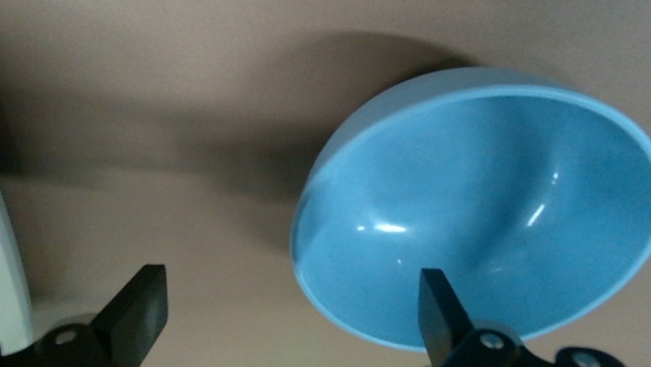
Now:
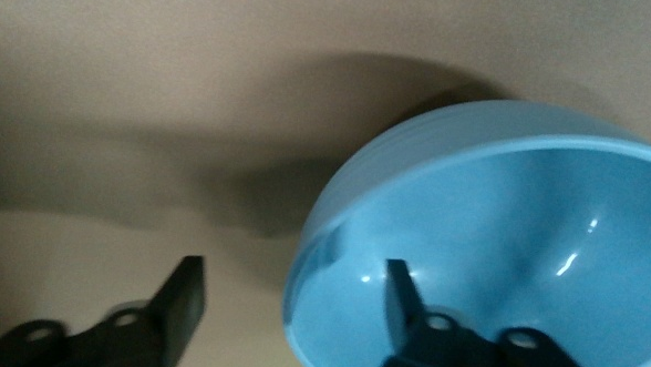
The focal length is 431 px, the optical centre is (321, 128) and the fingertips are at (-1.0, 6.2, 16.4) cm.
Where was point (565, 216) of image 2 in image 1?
[534, 172]
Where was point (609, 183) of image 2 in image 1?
[571, 139]
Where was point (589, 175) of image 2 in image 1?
[553, 131]
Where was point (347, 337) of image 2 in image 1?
[350, 283]
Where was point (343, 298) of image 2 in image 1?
[343, 248]
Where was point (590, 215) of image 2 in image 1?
[554, 169]
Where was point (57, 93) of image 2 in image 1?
[99, 67]
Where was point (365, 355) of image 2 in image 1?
[368, 296]
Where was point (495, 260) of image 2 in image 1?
[476, 212]
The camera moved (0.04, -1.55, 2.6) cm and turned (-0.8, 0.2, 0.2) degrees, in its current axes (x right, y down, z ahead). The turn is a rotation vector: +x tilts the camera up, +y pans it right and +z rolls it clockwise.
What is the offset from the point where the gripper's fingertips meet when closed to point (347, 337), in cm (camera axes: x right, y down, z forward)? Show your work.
Match in image 1: (350, 283)
Lens distortion: small
Without the rotation = (350, 283) rotated by (0.8, -0.2, -0.2) degrees = (349, 276)
Disparity in y = 276 − 337 = -61 px
Pixels from centre = 276 − 128 = 148 px
Depth = (focal length × move down − pixels from centre × move ahead) ÷ disparity = (431 × (-1.55) − 148 × 2.6) ÷ (-61) = (-668.05 − 384.8) ÷ (-61) = -1052.85 ÷ (-61) = 17.3 cm
Right of the camera = (x − centre x) × depth ÷ focal length = (347 − 321) × 17.3 ÷ 431 = 1.0 cm
Down from the camera = (y − centre y) × depth ÷ focal length = (337 − 128) × 17.3 ÷ 431 = 8.4 cm
From the fingertips = (right, down, depth) − fingertips = (1.0, 8.4, 17.3) − (-1.0, 6.2, 16.4) = (2.0, 2.2, 0.9) cm
Would the fingertips close on that exact spot? no
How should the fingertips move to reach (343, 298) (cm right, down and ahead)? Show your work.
Match in image 1: (343, 248)
Lens distortion: small
Without the rotation = (343, 248) rotated by (0.8, -0.2, -0.2) degrees = (342, 241)
Disparity in y = 241 − 298 = -57 px
Pixels from centre = 241 − 128 = 113 px
Depth = (focal length × move down − pixels from centre × move ahead) ÷ disparity = (431 × (-1.55) − 113 × 2.6) ÷ (-57) = (-668.05 − 293.8) ÷ (-57) = -961.85 ÷ (-57) = 16.9 cm
Right of the camera = (x − centre x) × depth ÷ focal length = (343 − 321) × 16.9 ÷ 431 = 0.9 cm
Down from the camera = (y − centre y) × depth ÷ focal length = (298 − 128) × 16.9 ÷ 431 = 6.7 cm
From the fingertips = (right, down, depth) − fingertips = (0.9, 6.7, 16.9) − (-1.0, 6.2, 16.4) = (1.9, 0.5, 0.5) cm
Would the fingertips close on that exact spot? yes
